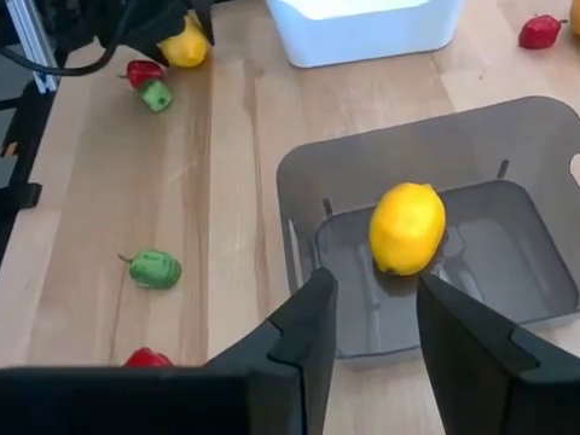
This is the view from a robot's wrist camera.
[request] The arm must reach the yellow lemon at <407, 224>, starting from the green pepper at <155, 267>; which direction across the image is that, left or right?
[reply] right
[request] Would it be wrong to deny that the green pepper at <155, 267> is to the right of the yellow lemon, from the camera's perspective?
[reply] no
